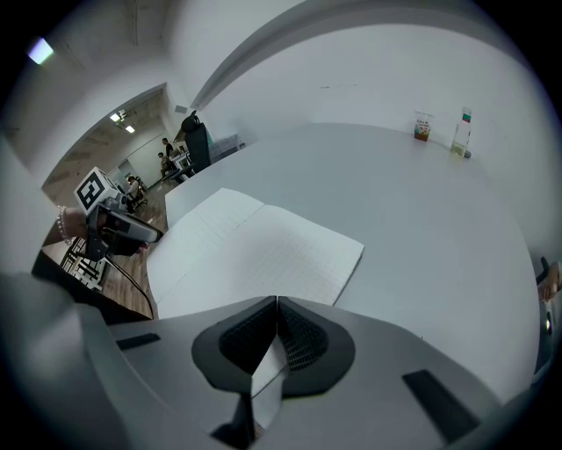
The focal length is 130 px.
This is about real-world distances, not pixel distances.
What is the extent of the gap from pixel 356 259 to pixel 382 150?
361 millimetres

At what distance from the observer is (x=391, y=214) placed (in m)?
0.142

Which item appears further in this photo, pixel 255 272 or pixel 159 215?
pixel 159 215

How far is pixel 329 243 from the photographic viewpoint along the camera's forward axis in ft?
0.443

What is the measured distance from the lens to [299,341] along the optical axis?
7.2 centimetres

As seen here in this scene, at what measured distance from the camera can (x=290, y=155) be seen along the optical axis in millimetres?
354

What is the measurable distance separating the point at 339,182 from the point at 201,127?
4.632ft

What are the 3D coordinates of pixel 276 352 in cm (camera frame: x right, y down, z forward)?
(-0.1, 9.4, 8.2)

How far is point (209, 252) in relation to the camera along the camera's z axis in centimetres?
16.7

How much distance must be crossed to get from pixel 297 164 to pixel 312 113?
0.803 m

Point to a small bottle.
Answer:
(463,132)

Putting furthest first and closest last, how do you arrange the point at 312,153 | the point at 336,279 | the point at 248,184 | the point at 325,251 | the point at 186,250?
the point at 312,153
the point at 248,184
the point at 186,250
the point at 325,251
the point at 336,279

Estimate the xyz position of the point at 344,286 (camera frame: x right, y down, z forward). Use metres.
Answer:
(0.059, 0.048, 0.106)

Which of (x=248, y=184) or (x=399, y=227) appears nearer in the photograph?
(x=399, y=227)

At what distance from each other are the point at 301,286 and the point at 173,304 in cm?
15.3

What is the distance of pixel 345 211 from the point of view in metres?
0.164

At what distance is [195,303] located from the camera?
12.1cm

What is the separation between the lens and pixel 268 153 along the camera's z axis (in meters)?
0.417
